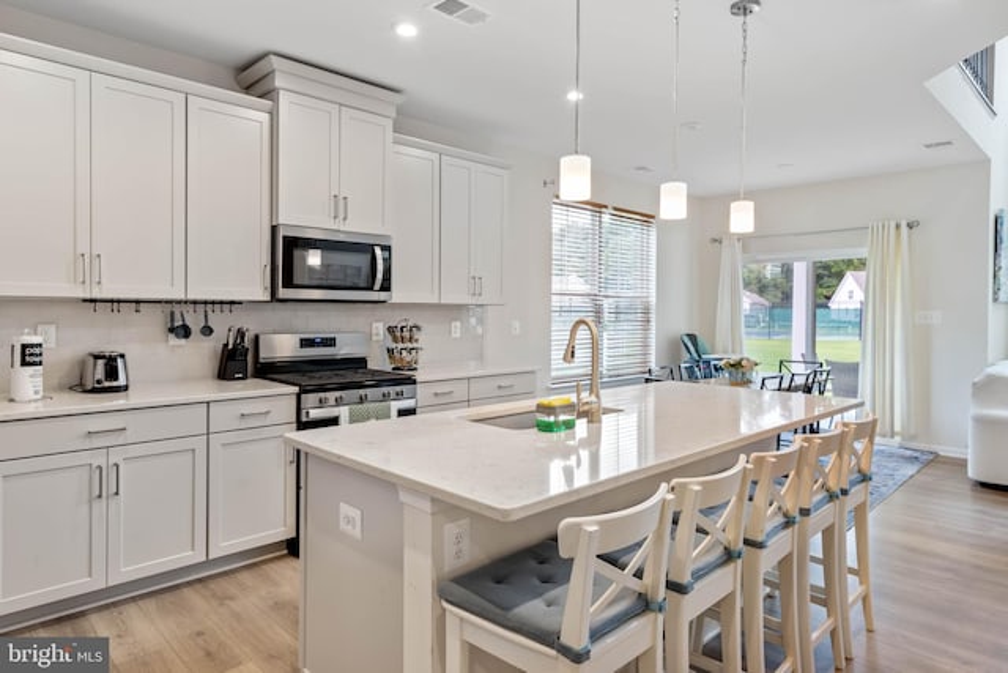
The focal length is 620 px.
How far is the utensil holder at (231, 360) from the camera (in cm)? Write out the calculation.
Edges: (234, 345), (234, 380)
Actual size: about 20.0 cm
Apparent size = 380 - 345 = 35 px
Depth = focal length * actual size / apparent size = 620 * 20.0 / 35 = 354.3 cm
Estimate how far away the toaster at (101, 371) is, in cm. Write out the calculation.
Edges: (80, 372), (128, 372)
Actual size: about 22.9 cm
Apparent size = 128 - 80 = 48 px
Depth = focal length * actual size / apparent size = 620 * 22.9 / 48 = 295.8 cm
